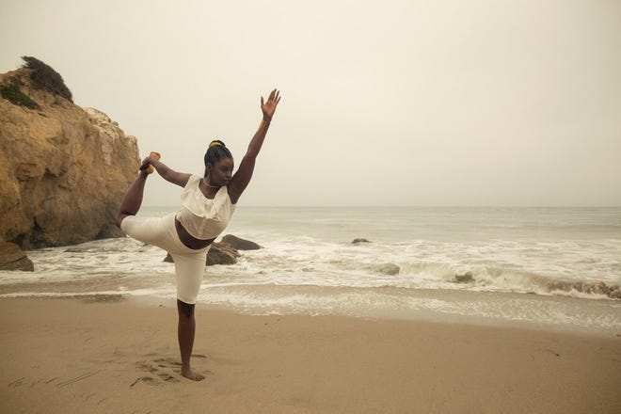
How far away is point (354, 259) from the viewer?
1259 cm

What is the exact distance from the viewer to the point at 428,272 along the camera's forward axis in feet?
33.6

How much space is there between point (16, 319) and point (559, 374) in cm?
690

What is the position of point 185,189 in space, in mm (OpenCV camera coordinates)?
(-1026, -143, 2709)

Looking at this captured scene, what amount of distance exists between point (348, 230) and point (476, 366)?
2394 centimetres

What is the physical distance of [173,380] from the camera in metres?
2.94

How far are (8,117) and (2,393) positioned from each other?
13256 mm

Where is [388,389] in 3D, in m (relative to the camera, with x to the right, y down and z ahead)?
(0.69, 1.61, 2.91)

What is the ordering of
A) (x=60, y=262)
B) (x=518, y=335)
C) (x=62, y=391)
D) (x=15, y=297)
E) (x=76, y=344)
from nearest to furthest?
(x=62, y=391), (x=76, y=344), (x=518, y=335), (x=15, y=297), (x=60, y=262)

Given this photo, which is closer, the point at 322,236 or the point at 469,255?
the point at 469,255

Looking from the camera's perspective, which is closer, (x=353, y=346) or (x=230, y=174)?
(x=230, y=174)

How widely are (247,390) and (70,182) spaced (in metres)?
16.0

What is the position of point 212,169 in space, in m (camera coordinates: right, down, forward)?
(-0.79, -0.30, 2.66)

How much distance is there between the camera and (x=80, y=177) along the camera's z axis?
15.5 m

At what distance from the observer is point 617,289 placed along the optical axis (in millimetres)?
7277

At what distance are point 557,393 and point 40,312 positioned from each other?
22.1 ft

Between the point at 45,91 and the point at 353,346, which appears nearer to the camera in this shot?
the point at 353,346

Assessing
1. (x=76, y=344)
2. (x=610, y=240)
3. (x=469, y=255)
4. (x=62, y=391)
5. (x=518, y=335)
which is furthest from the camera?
(x=610, y=240)

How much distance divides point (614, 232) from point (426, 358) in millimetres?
26694

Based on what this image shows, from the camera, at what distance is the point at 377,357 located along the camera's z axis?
3627 millimetres

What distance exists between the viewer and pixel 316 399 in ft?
8.93

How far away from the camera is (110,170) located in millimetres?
18094

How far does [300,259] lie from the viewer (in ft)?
41.6
